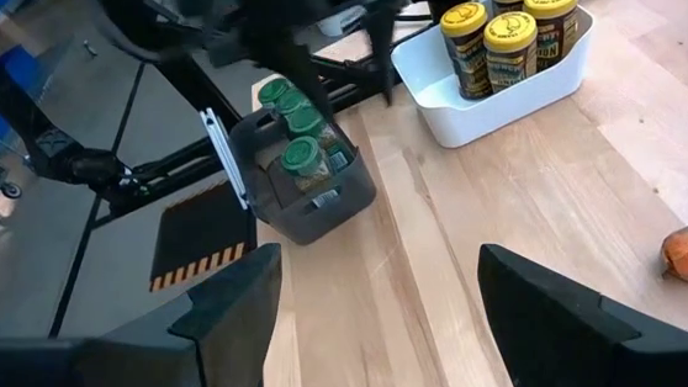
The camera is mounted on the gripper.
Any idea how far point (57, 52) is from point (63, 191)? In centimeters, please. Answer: It's about 203.0 cm.
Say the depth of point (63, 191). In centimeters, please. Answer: Somewhere near 274.4 cm.
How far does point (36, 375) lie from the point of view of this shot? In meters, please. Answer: Roughly 0.036 m from the viewpoint.
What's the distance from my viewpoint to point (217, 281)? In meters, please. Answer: Estimated at 0.080 m.
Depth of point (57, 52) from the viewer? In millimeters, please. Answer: Point (57, 52) sits about 3913 mm away.
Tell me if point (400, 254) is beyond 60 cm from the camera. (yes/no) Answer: No
